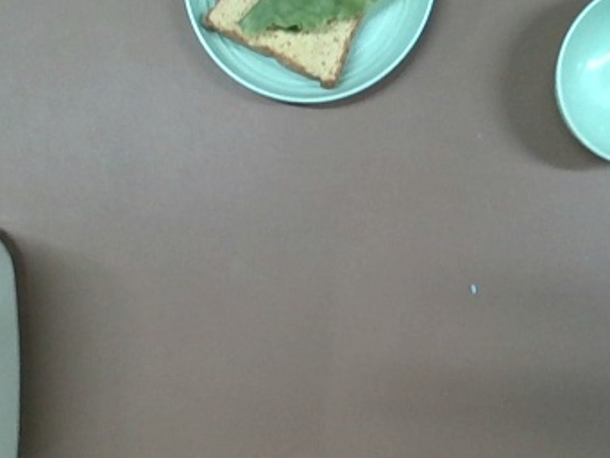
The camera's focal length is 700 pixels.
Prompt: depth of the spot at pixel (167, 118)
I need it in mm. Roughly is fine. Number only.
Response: 589

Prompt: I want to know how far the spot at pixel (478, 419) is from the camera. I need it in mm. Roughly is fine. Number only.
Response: 586

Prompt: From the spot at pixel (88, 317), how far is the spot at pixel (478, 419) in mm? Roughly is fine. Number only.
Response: 350

